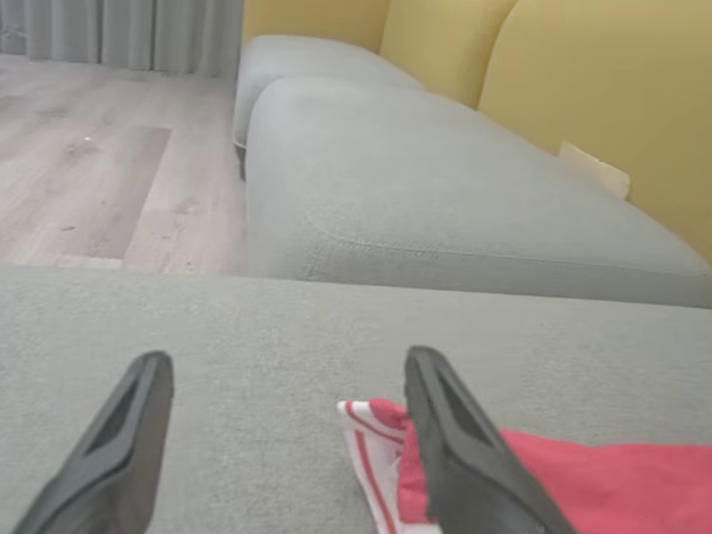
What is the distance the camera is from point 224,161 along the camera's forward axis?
2.05 m

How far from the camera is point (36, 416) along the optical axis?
0.27 m

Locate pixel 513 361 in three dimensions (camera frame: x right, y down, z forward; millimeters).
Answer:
(99, 61, 393)

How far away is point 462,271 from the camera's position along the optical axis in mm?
701

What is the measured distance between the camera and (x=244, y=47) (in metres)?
2.68

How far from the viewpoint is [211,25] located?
11.598 feet

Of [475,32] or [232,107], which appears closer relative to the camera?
[475,32]

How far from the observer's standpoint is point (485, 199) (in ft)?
2.63

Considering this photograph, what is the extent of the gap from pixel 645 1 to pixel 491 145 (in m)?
0.38

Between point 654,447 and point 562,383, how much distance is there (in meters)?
0.08

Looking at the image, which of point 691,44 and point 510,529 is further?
point 691,44

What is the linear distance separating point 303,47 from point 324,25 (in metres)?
0.54

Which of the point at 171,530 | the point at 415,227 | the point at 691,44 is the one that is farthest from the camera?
the point at 691,44

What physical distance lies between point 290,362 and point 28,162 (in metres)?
1.71

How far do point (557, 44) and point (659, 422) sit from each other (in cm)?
119.1

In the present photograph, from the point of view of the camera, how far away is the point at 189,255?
133.8cm

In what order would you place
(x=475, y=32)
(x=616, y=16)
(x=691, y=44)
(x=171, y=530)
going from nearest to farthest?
1. (x=171, y=530)
2. (x=691, y=44)
3. (x=616, y=16)
4. (x=475, y=32)

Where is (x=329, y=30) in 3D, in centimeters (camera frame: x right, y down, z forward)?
(-12.9, -106.9, 279.9)

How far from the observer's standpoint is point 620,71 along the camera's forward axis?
114.9cm

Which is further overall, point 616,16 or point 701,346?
point 616,16

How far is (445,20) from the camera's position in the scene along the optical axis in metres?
2.01

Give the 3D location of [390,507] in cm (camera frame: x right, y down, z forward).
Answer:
(1.5, 10.4, 25.4)

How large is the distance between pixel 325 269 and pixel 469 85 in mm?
1271
